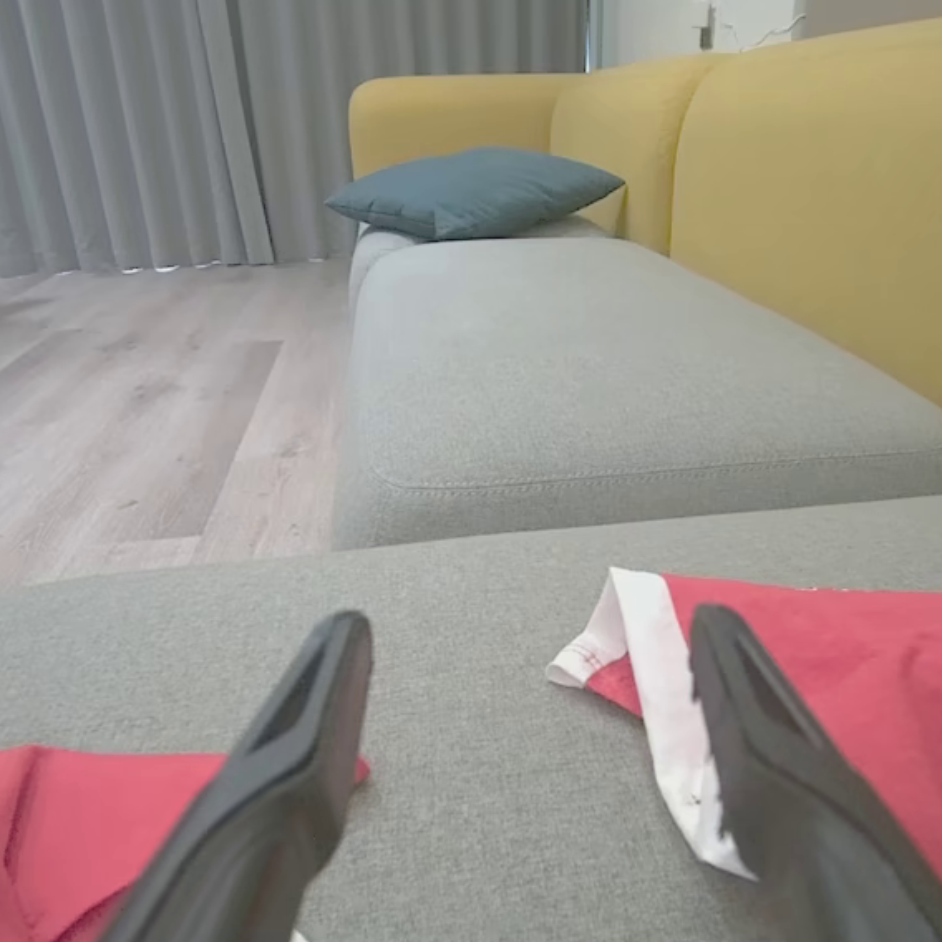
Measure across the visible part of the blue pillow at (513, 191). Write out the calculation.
Physical size ≈ 64.1 cm
Edges: (329, 199), (620, 187)
Apparent size = √((620 − 329)² + (199 − 187)²) = 291 px
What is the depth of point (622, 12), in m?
2.768
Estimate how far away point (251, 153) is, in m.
3.289
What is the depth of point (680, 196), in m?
1.517
